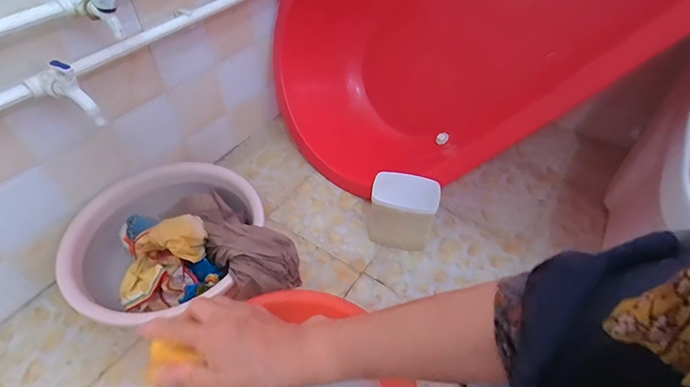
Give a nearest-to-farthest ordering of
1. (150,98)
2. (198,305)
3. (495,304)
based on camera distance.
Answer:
(495,304) < (198,305) < (150,98)

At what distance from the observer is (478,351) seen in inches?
11.85

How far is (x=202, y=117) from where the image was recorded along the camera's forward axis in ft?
3.27

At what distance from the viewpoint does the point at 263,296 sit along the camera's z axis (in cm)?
70.8

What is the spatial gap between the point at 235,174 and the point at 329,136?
29.2 cm

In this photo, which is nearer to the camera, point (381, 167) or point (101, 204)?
point (101, 204)

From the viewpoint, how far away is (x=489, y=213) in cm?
101.8

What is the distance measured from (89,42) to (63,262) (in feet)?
1.34

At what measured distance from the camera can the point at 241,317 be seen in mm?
348

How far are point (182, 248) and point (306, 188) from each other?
402 mm

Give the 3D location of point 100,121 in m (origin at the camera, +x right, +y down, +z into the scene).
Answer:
(-0.406, -0.121, 0.635)

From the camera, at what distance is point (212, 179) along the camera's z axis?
898 mm

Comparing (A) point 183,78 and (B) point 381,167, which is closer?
(A) point 183,78

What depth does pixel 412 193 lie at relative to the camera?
84.3 centimetres

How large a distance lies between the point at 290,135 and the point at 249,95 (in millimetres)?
167

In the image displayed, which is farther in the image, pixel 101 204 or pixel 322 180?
pixel 322 180

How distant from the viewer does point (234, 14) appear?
0.87 m

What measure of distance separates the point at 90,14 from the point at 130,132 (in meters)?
0.33

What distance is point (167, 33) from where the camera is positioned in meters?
0.81

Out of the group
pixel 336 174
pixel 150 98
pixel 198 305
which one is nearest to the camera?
pixel 198 305

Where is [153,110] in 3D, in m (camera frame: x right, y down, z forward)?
(-0.452, -0.196, 0.900)

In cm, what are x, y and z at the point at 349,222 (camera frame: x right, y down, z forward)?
(1.0, 7.6, 98.4)

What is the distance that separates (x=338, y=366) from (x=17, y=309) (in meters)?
0.86
